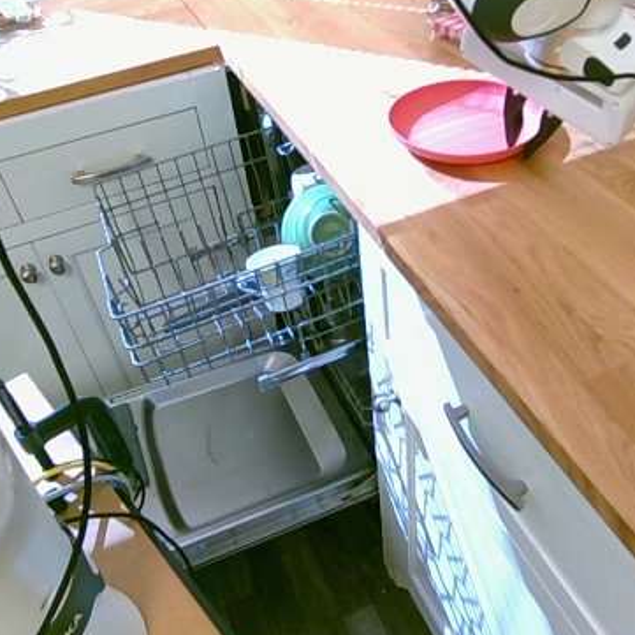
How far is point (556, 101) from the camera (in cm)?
70.3
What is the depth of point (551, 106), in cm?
71.4
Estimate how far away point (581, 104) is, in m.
0.68
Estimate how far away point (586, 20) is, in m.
0.60
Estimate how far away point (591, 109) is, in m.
0.68
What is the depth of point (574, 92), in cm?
67.9
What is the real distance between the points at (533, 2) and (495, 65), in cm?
20.5
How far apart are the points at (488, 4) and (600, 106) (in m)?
0.20
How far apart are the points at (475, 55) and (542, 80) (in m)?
0.08
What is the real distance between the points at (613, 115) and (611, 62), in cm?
6.5
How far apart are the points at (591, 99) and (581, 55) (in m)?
0.06
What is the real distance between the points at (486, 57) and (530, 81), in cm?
5.7
